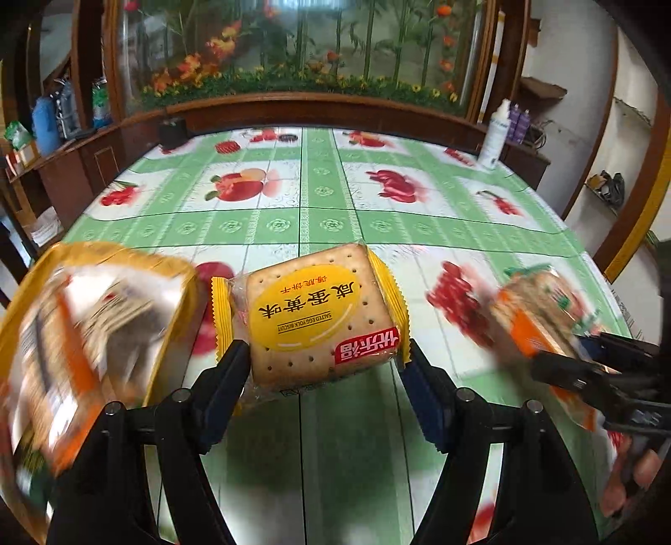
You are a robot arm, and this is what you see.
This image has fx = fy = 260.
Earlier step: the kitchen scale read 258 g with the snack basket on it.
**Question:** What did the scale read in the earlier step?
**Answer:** 258 g

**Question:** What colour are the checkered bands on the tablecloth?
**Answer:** The bands are green.

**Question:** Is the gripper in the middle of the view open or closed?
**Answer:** Partly open, around a packet

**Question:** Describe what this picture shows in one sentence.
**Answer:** A black gripper holds a wrapped biscuit above a table with a fruit-patterned cloth, with a basket of packaged snacks on the left and another gripper holding a packet on the right.

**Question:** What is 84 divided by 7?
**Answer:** 84 divided by 7 is 12.

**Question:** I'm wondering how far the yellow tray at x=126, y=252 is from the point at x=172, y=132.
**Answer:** About 13.9 inches.

